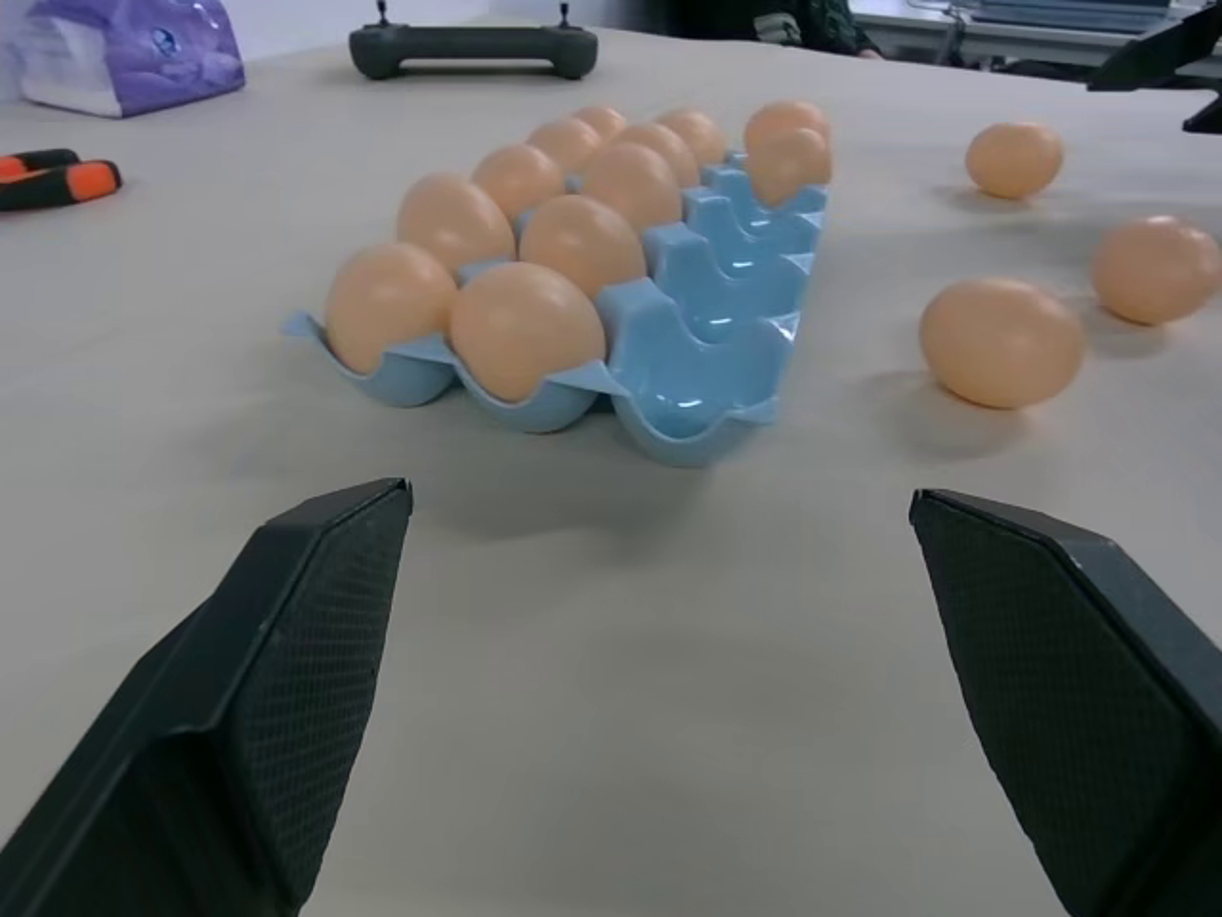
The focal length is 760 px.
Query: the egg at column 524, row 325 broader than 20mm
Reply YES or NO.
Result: YES
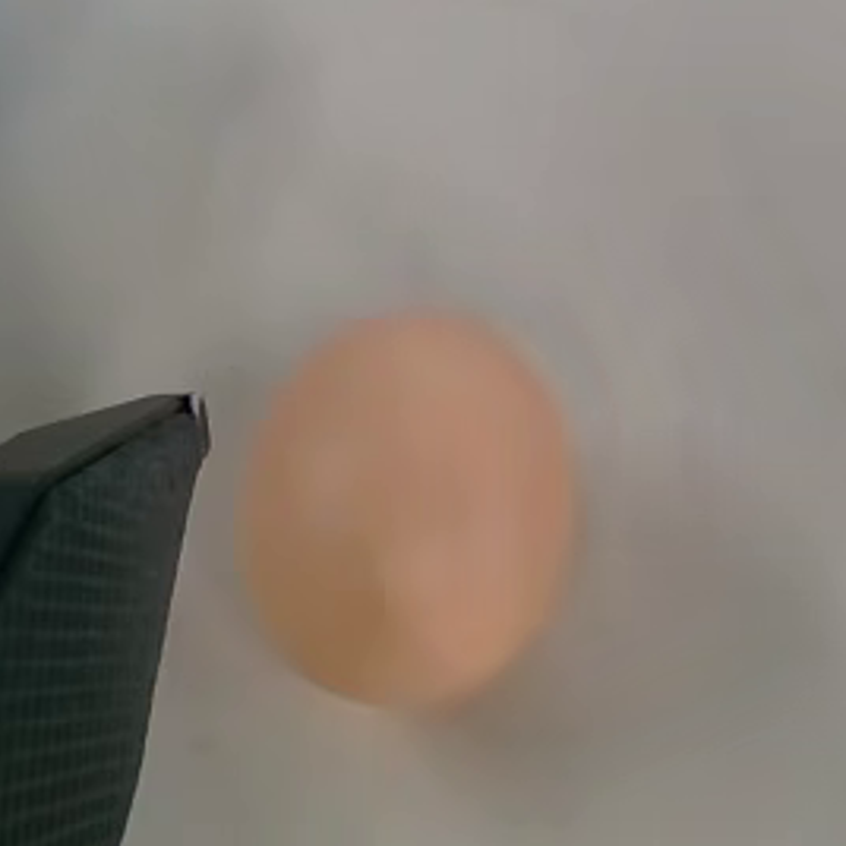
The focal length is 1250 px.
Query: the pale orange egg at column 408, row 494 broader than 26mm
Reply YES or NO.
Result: YES
